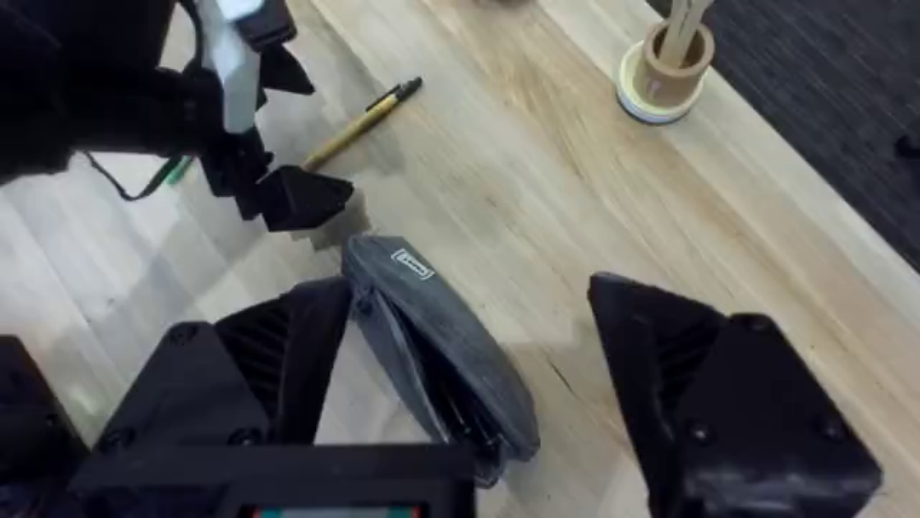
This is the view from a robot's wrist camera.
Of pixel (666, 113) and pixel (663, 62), pixel (666, 113) is lower.
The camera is 19.4 in above the table.
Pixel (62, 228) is 0.0 in above the table.
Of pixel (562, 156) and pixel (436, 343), pixel (436, 343) is higher.
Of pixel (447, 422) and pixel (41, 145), pixel (447, 422) is lower.
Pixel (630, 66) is 0.8 in above the table.
